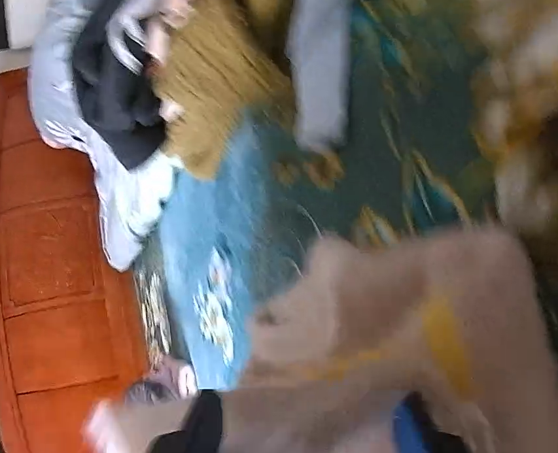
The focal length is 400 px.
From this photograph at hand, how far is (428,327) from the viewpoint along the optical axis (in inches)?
5.21

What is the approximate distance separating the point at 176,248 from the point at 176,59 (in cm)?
46.2

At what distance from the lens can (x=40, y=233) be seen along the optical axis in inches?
47.15

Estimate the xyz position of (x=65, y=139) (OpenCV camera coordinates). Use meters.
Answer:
(-0.690, -0.306, 1.155)

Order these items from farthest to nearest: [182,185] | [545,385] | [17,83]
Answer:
[17,83], [182,185], [545,385]

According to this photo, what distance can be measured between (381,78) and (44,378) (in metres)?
1.31

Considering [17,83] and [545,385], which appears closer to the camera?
[545,385]

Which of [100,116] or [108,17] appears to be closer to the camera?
[108,17]

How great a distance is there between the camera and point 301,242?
30.4cm

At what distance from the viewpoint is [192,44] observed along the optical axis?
0.29 metres

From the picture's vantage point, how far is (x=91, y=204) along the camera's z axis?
1277 mm

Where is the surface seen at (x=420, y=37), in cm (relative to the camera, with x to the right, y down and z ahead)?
(6.8, -9.9, 17.9)

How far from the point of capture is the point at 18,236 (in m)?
1.17

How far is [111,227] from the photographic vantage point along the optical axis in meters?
0.99

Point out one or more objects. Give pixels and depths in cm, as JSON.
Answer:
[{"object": "orange wooden headboard", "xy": [45, 270], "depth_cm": 117.2}]

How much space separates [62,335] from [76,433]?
1.065 feet

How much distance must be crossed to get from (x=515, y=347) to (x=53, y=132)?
1.32 m

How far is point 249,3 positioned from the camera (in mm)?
261
